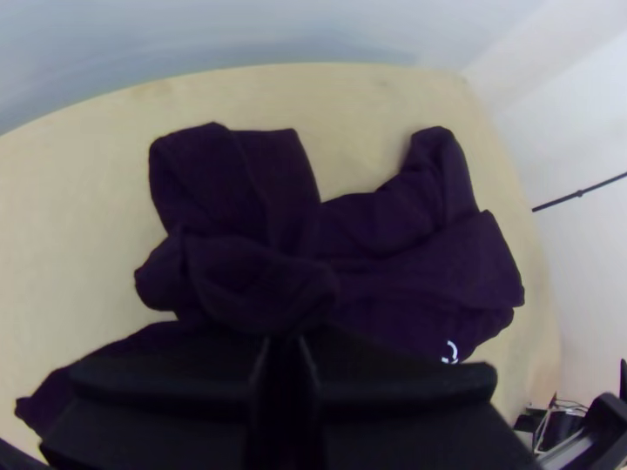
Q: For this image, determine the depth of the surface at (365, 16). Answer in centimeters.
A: 41.8 centimeters
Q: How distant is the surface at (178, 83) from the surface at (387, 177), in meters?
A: 0.255 meters
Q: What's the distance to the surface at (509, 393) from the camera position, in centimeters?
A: 36.9 centimeters
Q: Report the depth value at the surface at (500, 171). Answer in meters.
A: 0.484 meters
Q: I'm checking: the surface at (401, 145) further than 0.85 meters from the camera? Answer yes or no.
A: no
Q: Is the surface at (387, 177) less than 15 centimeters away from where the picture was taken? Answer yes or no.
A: no
